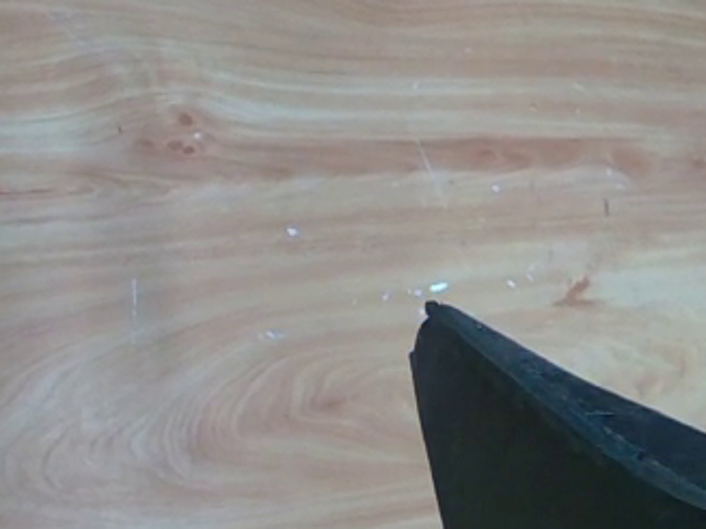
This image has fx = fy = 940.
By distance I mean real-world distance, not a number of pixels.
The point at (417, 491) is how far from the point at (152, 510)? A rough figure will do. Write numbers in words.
One hundred ten millimetres.
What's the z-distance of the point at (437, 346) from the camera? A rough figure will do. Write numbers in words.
One hundred forty-five millimetres.
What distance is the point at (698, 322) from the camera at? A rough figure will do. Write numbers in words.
Four hundred seventy-six millimetres.
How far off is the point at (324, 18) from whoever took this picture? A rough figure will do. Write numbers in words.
Three hundred seventy-six millimetres.
